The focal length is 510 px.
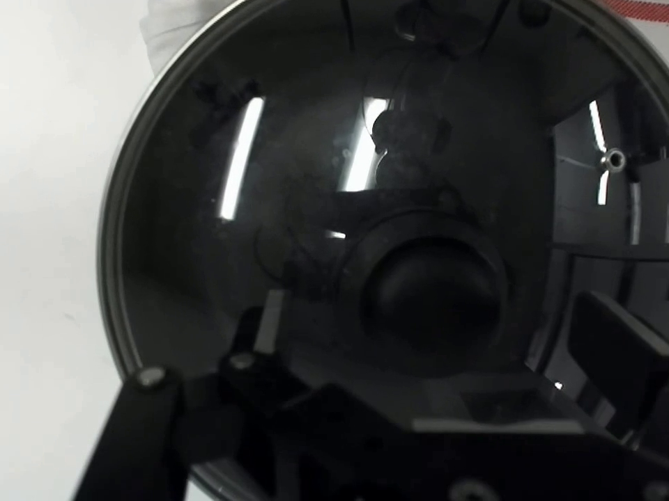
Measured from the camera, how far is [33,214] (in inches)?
13.33

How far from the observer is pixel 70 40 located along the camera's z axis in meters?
0.319

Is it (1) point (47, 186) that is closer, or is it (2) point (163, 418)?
(2) point (163, 418)

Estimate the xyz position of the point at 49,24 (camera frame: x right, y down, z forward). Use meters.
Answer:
(-0.177, -0.141, 0.319)

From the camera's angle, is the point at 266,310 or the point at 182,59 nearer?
the point at 266,310

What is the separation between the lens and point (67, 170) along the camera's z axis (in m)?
0.333

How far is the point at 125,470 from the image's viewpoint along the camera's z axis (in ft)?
0.281

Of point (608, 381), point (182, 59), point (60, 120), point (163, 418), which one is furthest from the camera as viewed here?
point (60, 120)

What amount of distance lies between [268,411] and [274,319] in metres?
0.039

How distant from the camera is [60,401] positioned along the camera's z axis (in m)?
0.358

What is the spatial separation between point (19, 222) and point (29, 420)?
0.462 feet

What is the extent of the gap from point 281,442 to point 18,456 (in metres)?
0.360

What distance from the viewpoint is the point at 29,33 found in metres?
0.320

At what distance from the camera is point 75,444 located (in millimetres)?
363

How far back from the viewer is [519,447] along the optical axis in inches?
3.69

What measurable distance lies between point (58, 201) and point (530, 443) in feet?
1.092

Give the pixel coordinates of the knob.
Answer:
[433,292]

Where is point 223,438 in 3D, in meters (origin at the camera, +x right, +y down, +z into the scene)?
(-0.025, 0.043, 0.116)
